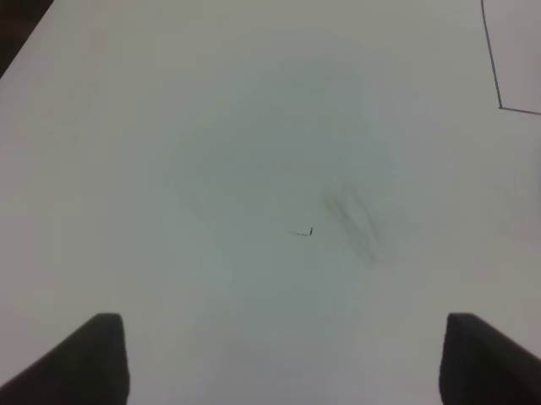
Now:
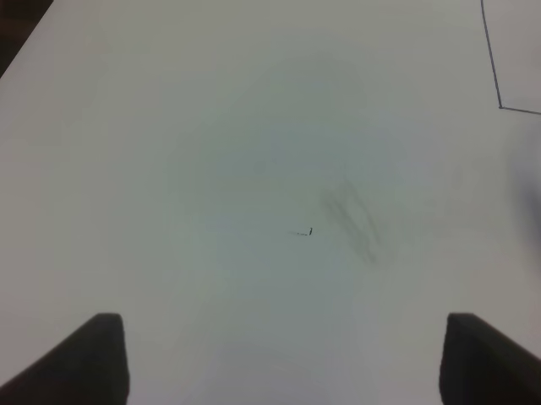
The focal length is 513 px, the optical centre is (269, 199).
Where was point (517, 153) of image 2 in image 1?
[517, 153]
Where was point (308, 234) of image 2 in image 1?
[308, 234]
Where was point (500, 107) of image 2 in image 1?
[500, 107]
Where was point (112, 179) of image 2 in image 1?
[112, 179]
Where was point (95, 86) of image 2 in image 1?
[95, 86]
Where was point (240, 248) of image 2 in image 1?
[240, 248]
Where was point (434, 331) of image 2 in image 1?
[433, 331]
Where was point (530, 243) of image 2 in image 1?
[529, 244]
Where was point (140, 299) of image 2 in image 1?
[140, 300]
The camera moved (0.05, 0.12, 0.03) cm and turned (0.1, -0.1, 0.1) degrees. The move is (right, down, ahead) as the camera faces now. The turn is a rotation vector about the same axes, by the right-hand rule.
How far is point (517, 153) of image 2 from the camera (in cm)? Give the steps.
Same point in image 1: (517, 153)
Lens distortion: small
Without the rotation = (517, 153) rotated by (-0.1, 0.1, -0.1) degrees = (518, 153)
Disparity in x = 518 - 517 = 1 px, too small to triangulate
Estimated depth ≈ 46.0 cm
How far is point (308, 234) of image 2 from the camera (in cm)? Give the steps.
Same point in image 1: (308, 234)
Lens distortion: small
Without the rotation = (308, 234) rotated by (-0.1, 0.1, -0.1) degrees = (309, 235)
Disparity in x = 309 - 308 = 1 px, too small to triangulate
Estimated depth ≈ 40.0 cm
